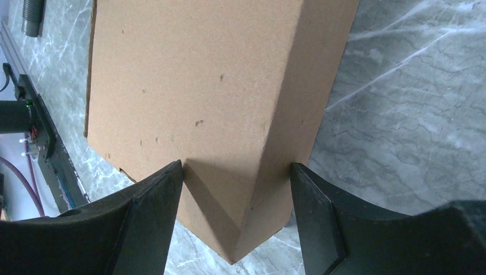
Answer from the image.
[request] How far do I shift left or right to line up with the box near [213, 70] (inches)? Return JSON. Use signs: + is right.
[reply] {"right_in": -0.5}
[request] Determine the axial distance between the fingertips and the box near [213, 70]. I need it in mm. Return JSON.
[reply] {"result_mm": 29}
